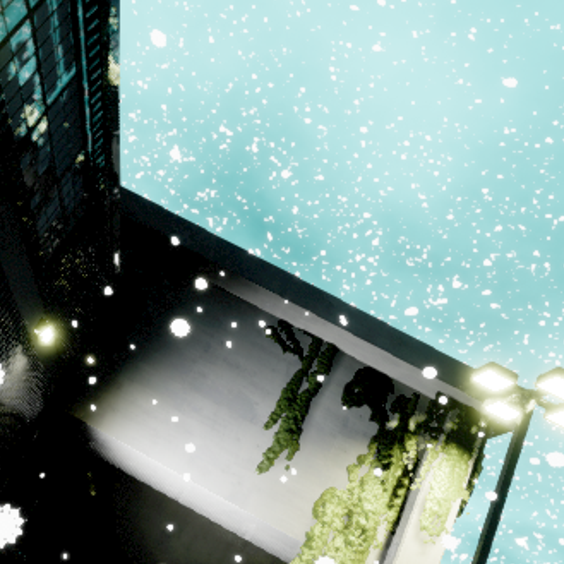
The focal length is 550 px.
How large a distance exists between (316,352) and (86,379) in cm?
599

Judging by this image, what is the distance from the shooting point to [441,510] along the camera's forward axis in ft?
42.4

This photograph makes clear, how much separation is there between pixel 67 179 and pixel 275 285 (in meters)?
7.25

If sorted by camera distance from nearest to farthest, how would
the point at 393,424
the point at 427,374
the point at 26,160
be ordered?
1. the point at 427,374
2. the point at 26,160
3. the point at 393,424

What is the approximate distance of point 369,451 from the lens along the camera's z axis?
1377 cm

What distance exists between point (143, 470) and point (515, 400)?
9.26m

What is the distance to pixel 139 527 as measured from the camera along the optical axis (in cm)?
1489

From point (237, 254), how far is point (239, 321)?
5.69 feet

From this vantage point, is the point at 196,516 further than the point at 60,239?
Yes

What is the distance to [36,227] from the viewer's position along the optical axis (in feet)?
24.4

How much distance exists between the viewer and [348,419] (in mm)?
14129

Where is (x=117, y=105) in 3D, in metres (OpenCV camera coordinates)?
(-2.26, -2.32, 7.66)

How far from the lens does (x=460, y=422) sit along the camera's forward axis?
14.2m

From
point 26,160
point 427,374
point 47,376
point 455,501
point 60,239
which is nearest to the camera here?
point 427,374

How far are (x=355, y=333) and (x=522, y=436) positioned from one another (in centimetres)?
421

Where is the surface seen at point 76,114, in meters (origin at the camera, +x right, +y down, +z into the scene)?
(-2.69, -2.13, 7.24)

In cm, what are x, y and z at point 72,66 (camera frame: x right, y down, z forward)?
(-249, -249, 666)

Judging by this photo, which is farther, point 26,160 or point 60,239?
point 60,239

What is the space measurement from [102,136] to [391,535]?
35.7 ft

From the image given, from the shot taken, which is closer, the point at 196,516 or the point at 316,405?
the point at 316,405

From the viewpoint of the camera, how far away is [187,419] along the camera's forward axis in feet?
42.5

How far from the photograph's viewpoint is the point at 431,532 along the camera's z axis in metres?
12.6

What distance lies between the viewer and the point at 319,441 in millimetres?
13622
